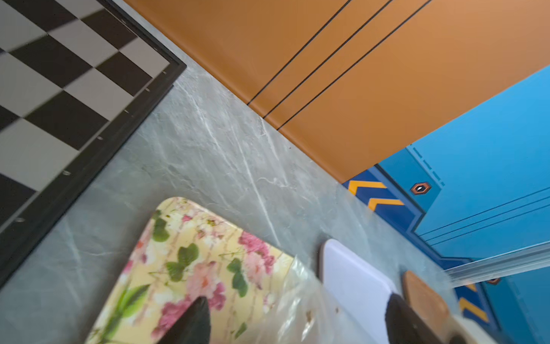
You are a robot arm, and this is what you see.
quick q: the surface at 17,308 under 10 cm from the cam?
nope
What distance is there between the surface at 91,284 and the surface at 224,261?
The straight-line distance between the surface at 91,284 and the surface at 224,261 is 10.9 cm.
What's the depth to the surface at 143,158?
In this image, the depth of the surface at 143,158 is roughly 26.8 cm.
